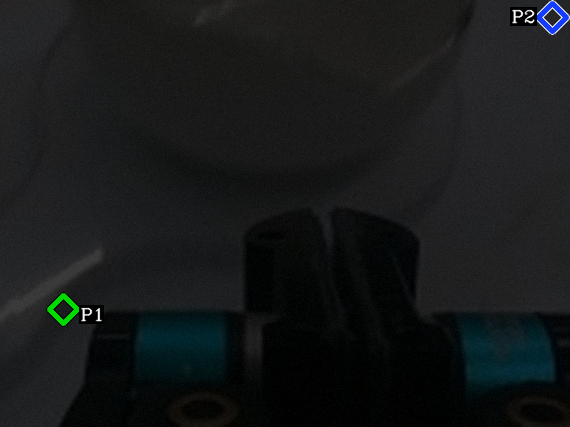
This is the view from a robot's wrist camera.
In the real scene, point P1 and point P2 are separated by 0.28 m, point to point.
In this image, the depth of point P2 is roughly 0.42 m.
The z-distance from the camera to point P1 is 0.26 m.
